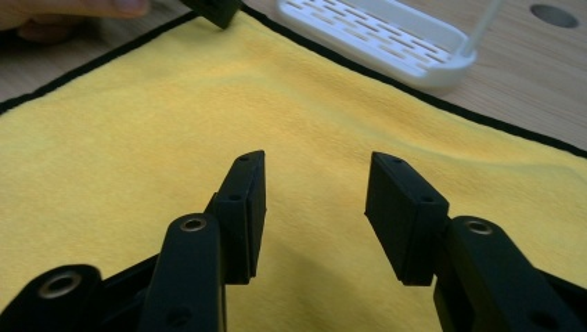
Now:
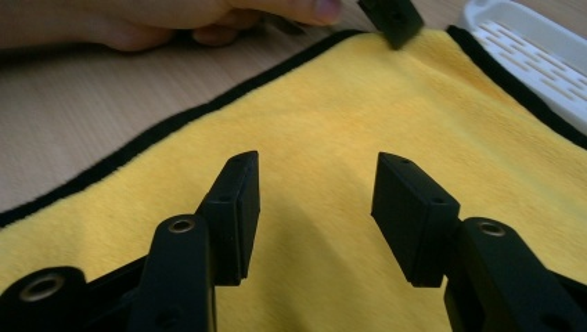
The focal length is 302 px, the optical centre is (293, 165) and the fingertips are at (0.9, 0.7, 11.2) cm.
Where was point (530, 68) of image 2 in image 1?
[337, 21]
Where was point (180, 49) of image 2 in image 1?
[12, 51]
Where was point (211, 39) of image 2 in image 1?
[39, 37]
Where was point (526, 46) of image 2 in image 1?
[337, 5]
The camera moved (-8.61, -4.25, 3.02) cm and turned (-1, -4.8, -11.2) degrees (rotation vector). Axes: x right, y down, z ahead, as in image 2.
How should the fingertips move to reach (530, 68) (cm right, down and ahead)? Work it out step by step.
Same point in image 1: (337, 21)
Lens distortion: small
With the camera's turn undone = (337, 21) rotated by (1, 4.8, 11.2) degrees = (392, 26)
Shift in x = 392 - 530 = -138 px
Pixels from centre = 392 - 293 = 99 px
Depth = (focal length * move right - pixels from centre * move ahead) / shift = (302 * (-8.61) - 99 * 3.02) / (-138) = (-2600.22 - 298.98) / (-138) = -2899.2 / (-138) = 21.0 cm
Right of the camera: about 16.7 cm
Down from the camera: about -6.9 cm
Offset = (right, down, depth) - fingertips = (16.7, -6.9, 21.0) - (0.9, 0.7, 11.2) = (15.8, -7.6, 9.8) cm
Between the fingers? no
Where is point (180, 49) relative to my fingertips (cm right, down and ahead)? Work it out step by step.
Same point in image 1: (12, 51)
Lens distortion: small
With the camera's turn undone = (12, 51) rotated by (1, 4.8, 11.2) degrees = (79, 6)
Shift in x = 79 - 180 = -101 px
Pixels from centre = 79 - 293 = -214 px
Depth = (focal length * move right - pixels from centre * move ahead) / shift = (302 * (-8.61) - (-214) * 3.02) / (-101) = (-2600.22 - (-646.28)) / (-101) = -1953.94 / (-101) = 19.3 cm
Right of the camera = (x - centre x) * depth / focal length = (180 - 293) * 19.3 / 302 = -7.2 cm
Down from the camera = (y - centre y) * depth / focal length = (49 - 165) * 19.3 / 302 = -7.4 cm
Offset = (right, down, depth) - fingertips = (-7.2, -7.4, 19.3) - (0.9, 0.7, 11.2) = (-8.1, -8.1, 8.1) cm
Between the fingers? no
